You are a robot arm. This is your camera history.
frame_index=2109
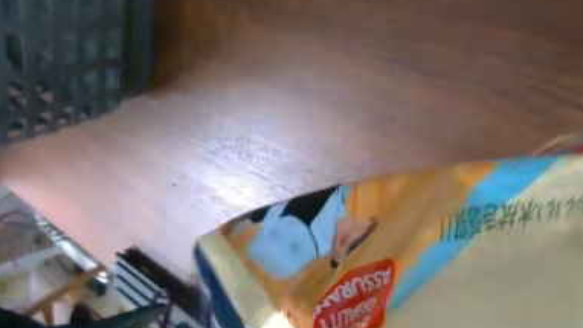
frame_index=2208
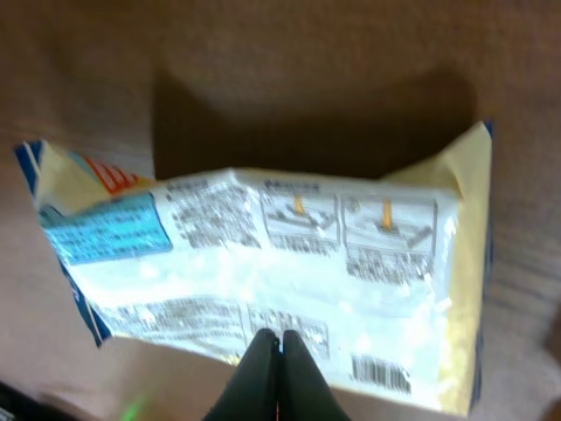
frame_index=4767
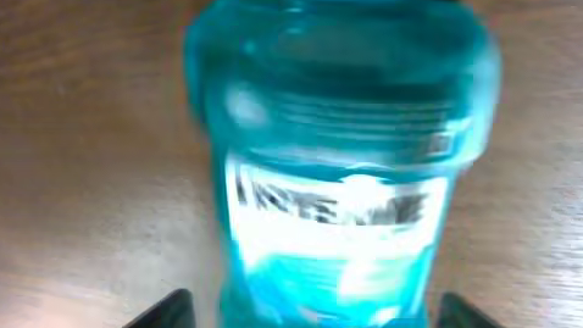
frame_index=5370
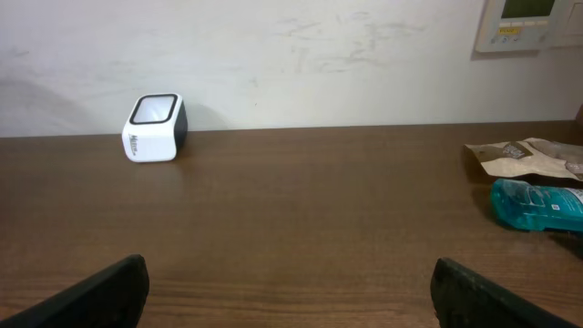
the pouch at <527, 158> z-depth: 40.5 centimeters
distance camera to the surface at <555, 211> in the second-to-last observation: 11.7 centimeters
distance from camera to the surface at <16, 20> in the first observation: 38.3 centimeters
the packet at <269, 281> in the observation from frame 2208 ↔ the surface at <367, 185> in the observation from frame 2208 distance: 6.2 centimeters
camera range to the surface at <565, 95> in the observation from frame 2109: 29.0 centimeters
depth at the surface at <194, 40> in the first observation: 47.1 centimeters
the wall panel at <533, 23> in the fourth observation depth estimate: 51.6 centimeters
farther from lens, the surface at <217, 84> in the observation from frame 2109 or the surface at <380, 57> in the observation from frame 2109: the surface at <217, 84> in the observation from frame 2109
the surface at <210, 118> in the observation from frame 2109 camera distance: 48.3 centimeters
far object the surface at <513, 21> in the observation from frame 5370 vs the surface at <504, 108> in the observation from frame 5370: the surface at <504, 108> in the observation from frame 5370
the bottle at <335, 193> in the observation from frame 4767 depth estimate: 9.4 centimeters
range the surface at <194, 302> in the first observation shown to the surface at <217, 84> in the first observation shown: 25.1 centimeters
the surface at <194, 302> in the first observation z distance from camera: 55.7 centimeters
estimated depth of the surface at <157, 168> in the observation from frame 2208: 21.0 centimeters
